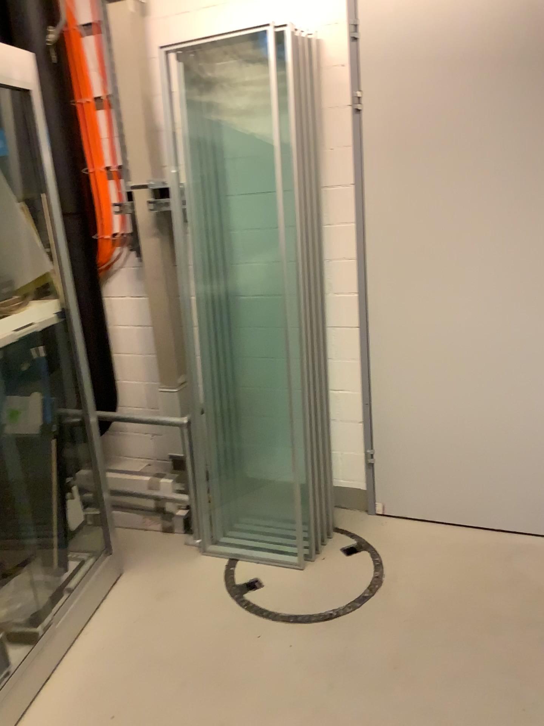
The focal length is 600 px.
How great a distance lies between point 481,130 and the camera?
218cm

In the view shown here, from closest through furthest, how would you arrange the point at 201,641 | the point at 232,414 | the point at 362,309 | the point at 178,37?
the point at 201,641 < the point at 178,37 < the point at 362,309 < the point at 232,414

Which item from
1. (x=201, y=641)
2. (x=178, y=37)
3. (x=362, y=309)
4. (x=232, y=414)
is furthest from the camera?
(x=232, y=414)

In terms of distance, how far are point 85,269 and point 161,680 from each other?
1.85 metres

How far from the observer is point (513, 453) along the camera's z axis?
8.13 feet

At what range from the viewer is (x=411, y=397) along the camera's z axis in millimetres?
2582

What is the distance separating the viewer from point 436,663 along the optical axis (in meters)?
1.92

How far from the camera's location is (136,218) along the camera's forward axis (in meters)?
2.65

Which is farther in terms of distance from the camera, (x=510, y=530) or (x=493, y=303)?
(x=510, y=530)

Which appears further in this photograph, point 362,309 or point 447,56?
point 362,309

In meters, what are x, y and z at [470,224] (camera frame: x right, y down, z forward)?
(0.76, -0.50, 2.29)

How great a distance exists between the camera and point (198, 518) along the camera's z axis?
2.63 m

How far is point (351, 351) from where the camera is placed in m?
2.66

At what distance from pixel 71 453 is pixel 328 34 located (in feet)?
7.61

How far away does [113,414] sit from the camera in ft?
10.3

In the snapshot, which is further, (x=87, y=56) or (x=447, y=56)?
(x=87, y=56)

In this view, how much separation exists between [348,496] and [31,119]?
2.17 m

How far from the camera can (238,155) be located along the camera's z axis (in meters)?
2.61

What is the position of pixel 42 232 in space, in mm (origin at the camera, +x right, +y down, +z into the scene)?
(-857, -460, 2268)

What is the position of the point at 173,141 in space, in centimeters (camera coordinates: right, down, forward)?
(-39, -84, 239)

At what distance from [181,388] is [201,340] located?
0.26 metres

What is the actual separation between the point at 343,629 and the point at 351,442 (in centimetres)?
88

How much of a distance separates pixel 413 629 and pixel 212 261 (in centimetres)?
167
